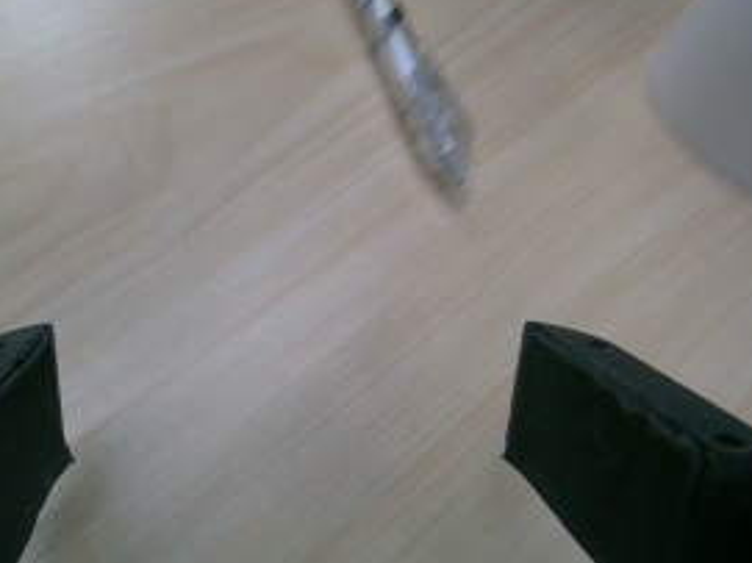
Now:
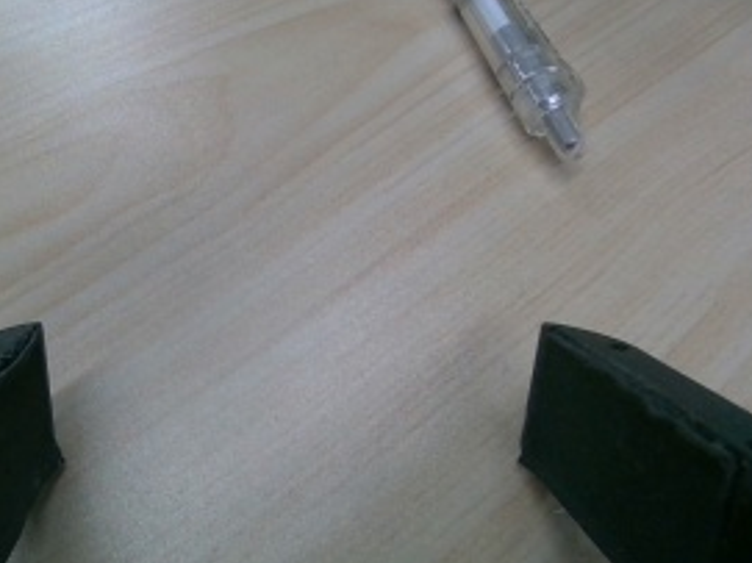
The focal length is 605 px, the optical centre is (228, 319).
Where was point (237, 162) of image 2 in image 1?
[177, 188]
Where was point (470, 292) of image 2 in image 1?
[372, 309]
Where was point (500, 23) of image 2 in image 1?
[409, 68]
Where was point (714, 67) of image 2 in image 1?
[583, 112]
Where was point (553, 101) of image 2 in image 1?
[448, 143]
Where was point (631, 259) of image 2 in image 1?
[504, 281]
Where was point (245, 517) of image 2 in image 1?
[182, 501]
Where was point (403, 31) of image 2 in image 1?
[327, 67]
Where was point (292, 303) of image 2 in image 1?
[224, 319]
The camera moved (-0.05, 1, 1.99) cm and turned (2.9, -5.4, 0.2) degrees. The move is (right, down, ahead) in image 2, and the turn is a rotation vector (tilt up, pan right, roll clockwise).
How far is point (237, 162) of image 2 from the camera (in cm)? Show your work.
Same point in image 1: (177, 188)
Lens distortion: small
With the camera's turn undone = (177, 188) rotated by (-2.9, 5.4, -0.2) degrees = (234, 220)
Shift in y = 220 − 162 = 58 px
Pixels from centre = 220 − 319 = -99 px
Depth = (focal length × move down − pixels from centre × move ahead) / shift = (605 × 1 − (-99) × 1.99) / 58 = (605 − (-197.01)) / 58 = 802.01 / 58 = 13.8 cm
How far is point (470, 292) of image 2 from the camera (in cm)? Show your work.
Same point in image 1: (372, 309)
Lens distortion: small
With the camera's turn undone = (372, 309) rotated by (-2.9, 5.4, -0.2) degrees = (434, 339)
Shift in y = 339 − 292 = 47 px
Pixels from centre = 339 − 319 = 20 px
Depth = (focal length × move down − pixels from centre × move ahead) / shift = (605 × 1 − 20 × 1.99) / 47 = (605 − 39.8) / 47 = 565.2 / 47 = 12.0 cm
